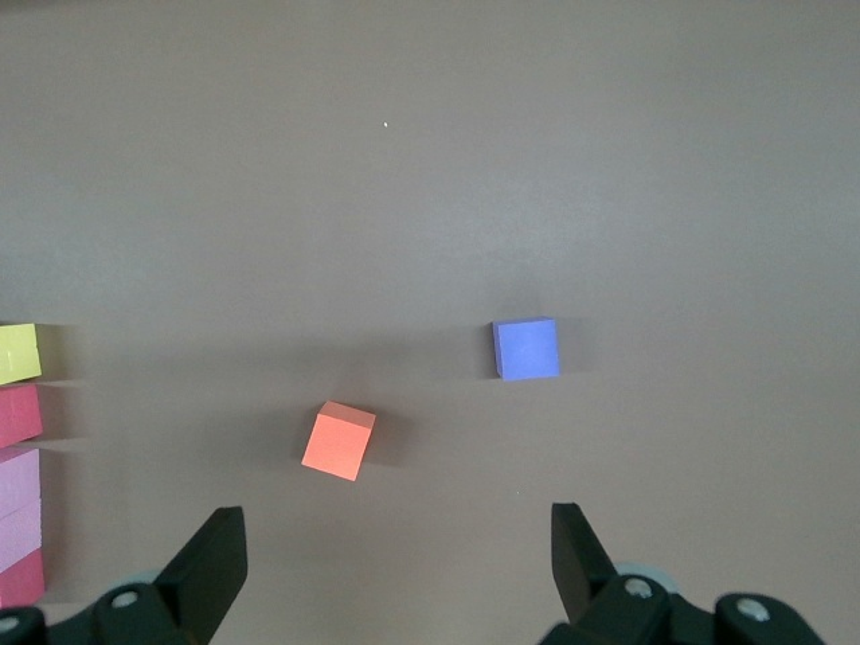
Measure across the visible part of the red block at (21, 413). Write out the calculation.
Real size ≈ 6.0 cm
Edge pixels: (21, 386), (21, 440)
Size in the image = 440 − 386 = 54 px
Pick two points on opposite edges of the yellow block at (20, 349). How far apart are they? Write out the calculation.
Real size ≈ 6.1 cm
Edge pixels: (20, 325), (20, 379)
Size in the image = 379 − 325 = 54 px
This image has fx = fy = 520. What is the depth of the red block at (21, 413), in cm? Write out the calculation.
Depth = focal length × real size ÷ size in the image = 520 × 6.0 ÷ 54 = 57.8 cm
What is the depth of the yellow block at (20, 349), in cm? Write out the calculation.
Depth = focal length × real size ÷ size in the image = 520 × 6.1 ÷ 54 = 58.7 cm
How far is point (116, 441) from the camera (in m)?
0.611
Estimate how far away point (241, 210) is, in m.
0.589
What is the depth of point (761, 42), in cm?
57.0
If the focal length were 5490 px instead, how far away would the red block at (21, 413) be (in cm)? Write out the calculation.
Depth = focal length × real size ÷ size in the image = 5490 × 6.0 ÷ 54 = 610.0 cm
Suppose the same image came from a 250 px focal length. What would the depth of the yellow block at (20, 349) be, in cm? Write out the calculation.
Depth = focal length × real size ÷ size in the image = 250 × 6.1 ÷ 54 = 28.2 cm
